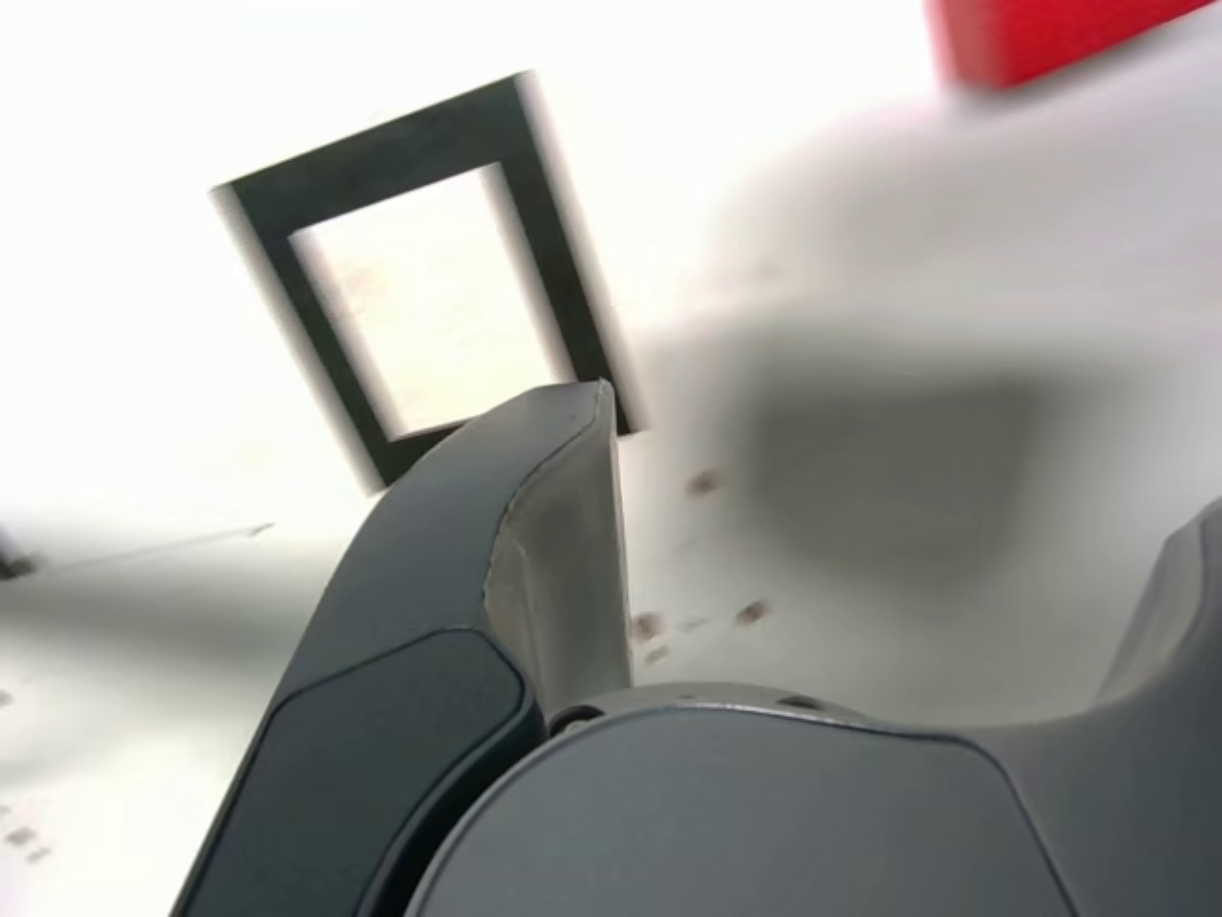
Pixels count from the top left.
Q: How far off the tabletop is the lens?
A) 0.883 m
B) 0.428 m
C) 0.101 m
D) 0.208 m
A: D)
